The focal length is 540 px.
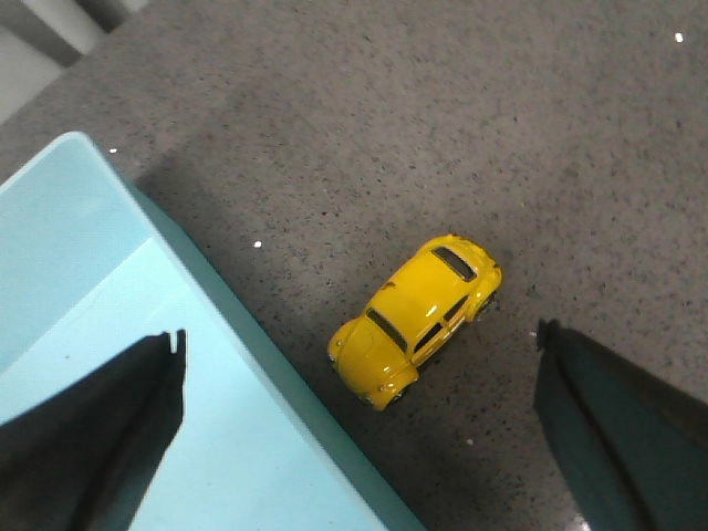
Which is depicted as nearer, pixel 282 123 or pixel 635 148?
pixel 635 148

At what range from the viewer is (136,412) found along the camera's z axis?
0.286 ft

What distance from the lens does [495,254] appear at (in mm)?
317

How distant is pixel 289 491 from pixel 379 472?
0.164ft

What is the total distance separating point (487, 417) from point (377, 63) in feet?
0.814

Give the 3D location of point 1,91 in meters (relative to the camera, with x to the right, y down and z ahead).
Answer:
(-0.288, -0.122, 0.445)

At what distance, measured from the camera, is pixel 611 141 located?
0.324 metres

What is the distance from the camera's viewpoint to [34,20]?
0.445 meters

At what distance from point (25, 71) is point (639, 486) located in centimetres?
51.7

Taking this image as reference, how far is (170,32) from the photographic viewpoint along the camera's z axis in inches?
17.87

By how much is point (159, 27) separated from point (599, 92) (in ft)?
1.145

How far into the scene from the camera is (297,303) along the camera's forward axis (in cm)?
33.5

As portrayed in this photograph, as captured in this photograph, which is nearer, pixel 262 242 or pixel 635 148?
pixel 635 148

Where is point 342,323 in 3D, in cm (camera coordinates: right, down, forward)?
(-0.8, 4.9, 32.4)

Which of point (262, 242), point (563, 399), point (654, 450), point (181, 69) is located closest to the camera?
point (654, 450)

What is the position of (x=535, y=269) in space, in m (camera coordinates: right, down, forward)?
(0.102, 0.016, 0.308)

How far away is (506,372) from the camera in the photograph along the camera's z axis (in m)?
0.292

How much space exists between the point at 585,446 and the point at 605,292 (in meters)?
0.229

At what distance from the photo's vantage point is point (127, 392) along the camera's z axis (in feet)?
0.276

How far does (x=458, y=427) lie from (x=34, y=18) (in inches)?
17.66

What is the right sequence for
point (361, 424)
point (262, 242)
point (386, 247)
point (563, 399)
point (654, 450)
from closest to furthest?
point (654, 450)
point (563, 399)
point (361, 424)
point (386, 247)
point (262, 242)

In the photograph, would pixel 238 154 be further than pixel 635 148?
Yes

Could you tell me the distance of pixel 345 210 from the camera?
1.153 ft
